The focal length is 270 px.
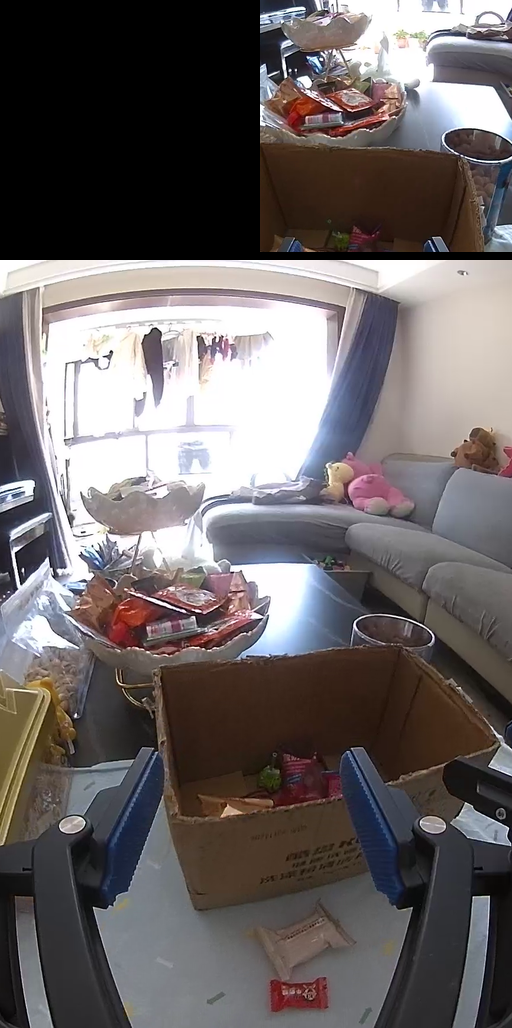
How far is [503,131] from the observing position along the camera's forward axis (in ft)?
2.129

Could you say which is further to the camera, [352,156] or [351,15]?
[351,15]

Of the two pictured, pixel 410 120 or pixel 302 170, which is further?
pixel 410 120

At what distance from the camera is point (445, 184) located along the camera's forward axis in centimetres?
28.2

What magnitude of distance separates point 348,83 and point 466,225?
46.2 cm

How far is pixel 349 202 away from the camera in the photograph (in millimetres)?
313

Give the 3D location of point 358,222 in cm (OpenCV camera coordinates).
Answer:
(-3.4, 12.2, 32.8)

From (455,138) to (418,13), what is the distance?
13.146 ft

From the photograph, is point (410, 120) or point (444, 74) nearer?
point (410, 120)

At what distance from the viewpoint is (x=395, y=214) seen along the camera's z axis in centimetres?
31.2

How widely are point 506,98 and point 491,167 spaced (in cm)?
141.6

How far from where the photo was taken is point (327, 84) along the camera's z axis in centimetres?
59.5

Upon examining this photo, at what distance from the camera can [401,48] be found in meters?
3.905

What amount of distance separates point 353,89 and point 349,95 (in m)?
0.043

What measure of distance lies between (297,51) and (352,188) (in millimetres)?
2070

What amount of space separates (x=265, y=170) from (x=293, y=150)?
5.0 centimetres

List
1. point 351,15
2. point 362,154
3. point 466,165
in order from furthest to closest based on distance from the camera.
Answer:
point 351,15 → point 362,154 → point 466,165

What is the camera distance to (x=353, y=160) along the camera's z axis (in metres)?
0.285

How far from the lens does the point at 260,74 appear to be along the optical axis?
58.5cm

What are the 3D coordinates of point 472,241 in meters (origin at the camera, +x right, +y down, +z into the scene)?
(0.067, 0.085, 0.185)

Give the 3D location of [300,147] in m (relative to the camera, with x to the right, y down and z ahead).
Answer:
(-0.094, 0.023, 0.289)

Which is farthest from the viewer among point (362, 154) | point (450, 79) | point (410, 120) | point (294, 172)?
point (450, 79)

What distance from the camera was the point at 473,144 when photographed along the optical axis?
1.174ft
